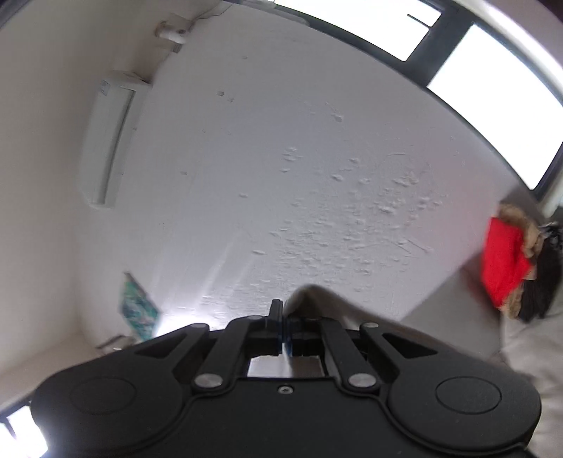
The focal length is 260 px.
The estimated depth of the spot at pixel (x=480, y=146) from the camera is 21 inches.
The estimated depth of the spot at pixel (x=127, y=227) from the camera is 52 inches.
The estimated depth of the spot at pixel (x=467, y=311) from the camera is 22 inches.
